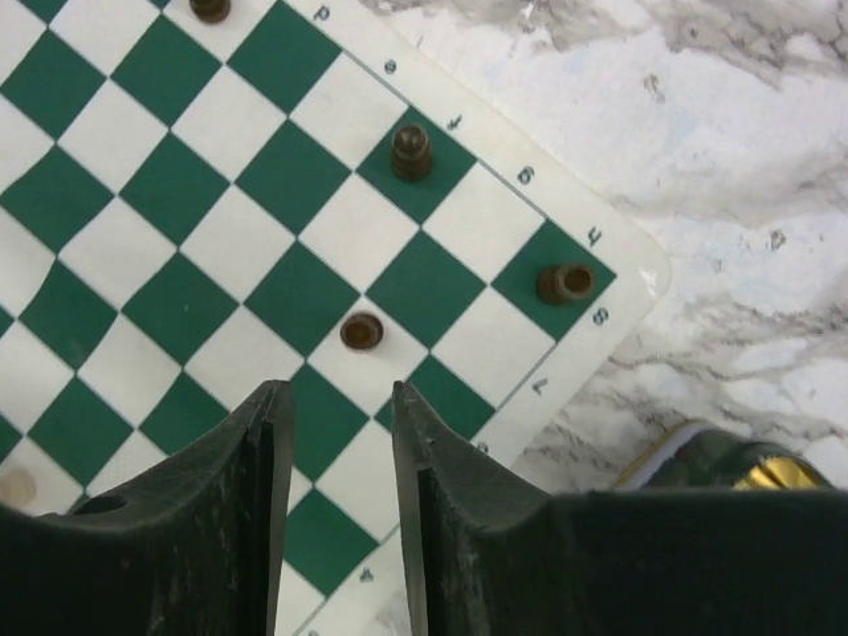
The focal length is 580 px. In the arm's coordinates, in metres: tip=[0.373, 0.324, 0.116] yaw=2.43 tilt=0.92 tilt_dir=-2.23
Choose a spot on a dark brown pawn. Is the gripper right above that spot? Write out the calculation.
Dark brown pawn: at (566, 281)
Where the gripper would land: (367, 377)
Offset right in the image: about 0.076 m
Offset up in the image: about 0.036 m
Image right, in the arm's axes = (cos(yaw), sin(yaw)) = (cos(2.43), sin(2.43)) = (-0.757, 0.653)
Image up, in the arm's axes = (-sin(yaw), cos(yaw)) = (-0.653, -0.757)
Move = offset right * image right + offset up * image up = 0.076 * (-0.757, 0.653) + 0.036 * (-0.653, -0.757) = (-0.081, 0.022) m
Goal = tip + move = (0.373, 0.324) + (-0.081, 0.022) = (0.292, 0.346) m
Distance to move = sqrt((-0.081)^2 + 0.022^2) = 0.084 m
Lined up (within 0.02 m)? 0.084 >= 0.02, so no
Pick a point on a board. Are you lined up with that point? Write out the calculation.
Board: at (110, 215)
Where the gripper would land: (367, 377)
Offset right in the image: about -0.112 m
Offset up in the image: about 0.071 m
Image right, in the arm's axes = (cos(yaw), sin(yaw)) = (cos(2.43), sin(2.43)) = (-0.757, 0.653)
Image up, in the arm's axes = (-sin(yaw), cos(yaw)) = (-0.653, -0.757)
Move = offset right * image right + offset up * image up = -0.112 * (-0.757, 0.653) + 0.071 * (-0.653, -0.757) = (0.038, -0.127) m
Goal = tip + move = (0.373, 0.324) + (0.038, -0.127) = (0.411, 0.197) m
Distance to move = sqrt(0.038^2 + (-0.127)^2) = 0.133 m
Lined up (within 0.02 m)? 0.133 >= 0.02, so no
